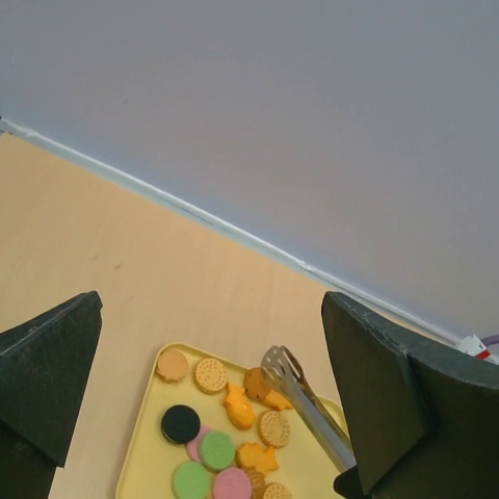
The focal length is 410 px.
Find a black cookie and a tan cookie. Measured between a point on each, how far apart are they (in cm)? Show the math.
Black cookie: pixel (181, 423), depth ≈ 48.7 cm
Tan cookie: pixel (273, 428), depth ≈ 54.2 cm
Offset across the image ≈ 12.1 cm
Depth offset = 54.2 - 48.7 = 5.5 cm
Distance = sqrt(offset across the image^2 + depth offset^2) = sqrt(12.1^2 + 5.5^2) = 13.3 cm
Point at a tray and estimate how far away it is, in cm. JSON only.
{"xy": [306, 472], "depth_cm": 53.4}
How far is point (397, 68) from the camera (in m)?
0.525
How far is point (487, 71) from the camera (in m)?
0.510
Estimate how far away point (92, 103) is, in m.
0.643
